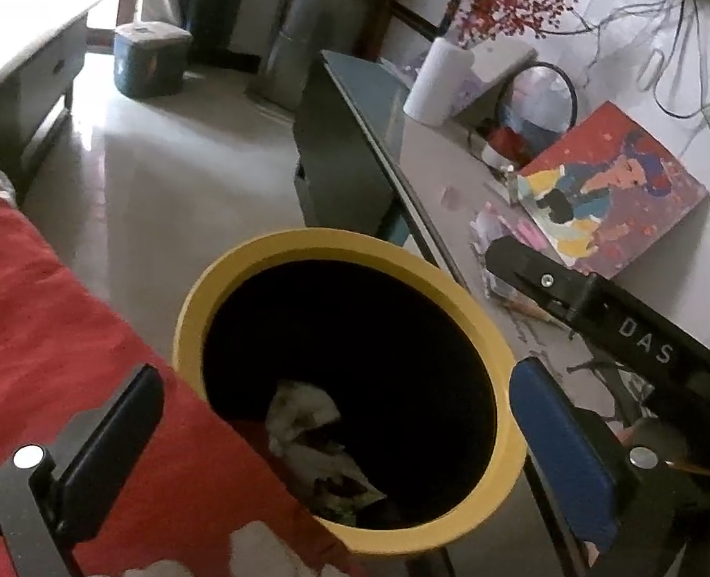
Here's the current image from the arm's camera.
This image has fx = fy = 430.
### Measure the spot at [617, 151] to the spot at [458, 206], straight line. In mm, please. Number only.
353

### What's the range from the camera to the spot at [568, 83]? In mm, please. Number only.
778

### Need depth of the spot at [146, 57] from the camera. In mm, please. Number only.
1264

### Which sits closer to the camera, the spot at [562, 373] or the spot at [617, 151], in this frame?
spot at [562, 373]

### Range to the spot at [458, 206]? In mm, please. Number only.
678

### What distance separates the spot at [239, 500] from the camera? In mm, please. Number only.
146

### The spot at [239, 500] to the spot at [146, 57], how far? In mm, please. Number only.
1620

### What's the straight distance from the spot at [133, 14] over to the spot at [562, 373]? In mm, please. Number only.
2229

